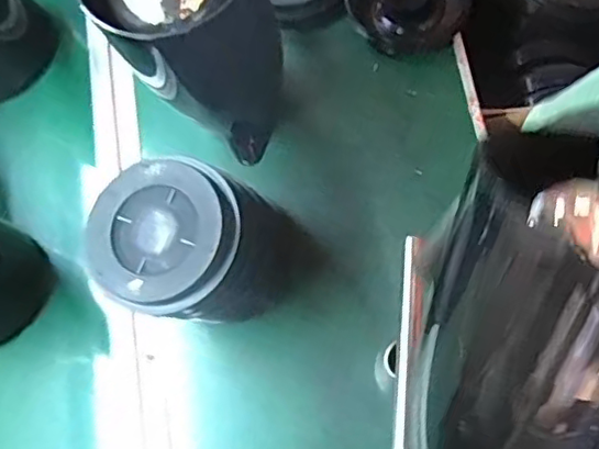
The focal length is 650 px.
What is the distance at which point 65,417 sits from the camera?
2.075ft

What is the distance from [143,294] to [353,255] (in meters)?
0.19

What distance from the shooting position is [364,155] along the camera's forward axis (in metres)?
0.65

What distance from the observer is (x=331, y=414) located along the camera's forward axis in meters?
0.56

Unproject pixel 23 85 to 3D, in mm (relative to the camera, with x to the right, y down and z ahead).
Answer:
(-275, -140, 780)

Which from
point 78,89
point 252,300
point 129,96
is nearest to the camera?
point 252,300

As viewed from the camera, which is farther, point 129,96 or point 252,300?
point 129,96

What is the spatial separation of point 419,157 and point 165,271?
264 millimetres

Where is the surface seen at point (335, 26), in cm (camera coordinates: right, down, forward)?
(4.3, -19.9, 69.8)

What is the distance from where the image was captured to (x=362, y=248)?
61.7cm

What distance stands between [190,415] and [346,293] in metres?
0.17

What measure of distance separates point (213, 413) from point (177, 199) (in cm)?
19.3

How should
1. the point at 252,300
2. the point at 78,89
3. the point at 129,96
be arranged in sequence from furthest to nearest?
the point at 78,89 > the point at 129,96 > the point at 252,300

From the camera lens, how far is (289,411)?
568mm

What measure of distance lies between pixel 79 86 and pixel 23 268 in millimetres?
248

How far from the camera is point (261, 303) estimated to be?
60.5 cm

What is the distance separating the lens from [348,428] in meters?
0.55

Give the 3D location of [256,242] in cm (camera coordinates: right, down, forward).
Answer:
(-3.3, 1.8, 61.2)

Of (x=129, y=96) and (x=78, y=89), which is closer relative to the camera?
(x=129, y=96)

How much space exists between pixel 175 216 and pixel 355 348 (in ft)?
0.62

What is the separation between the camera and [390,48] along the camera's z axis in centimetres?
67.8

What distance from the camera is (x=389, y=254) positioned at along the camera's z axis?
609 millimetres
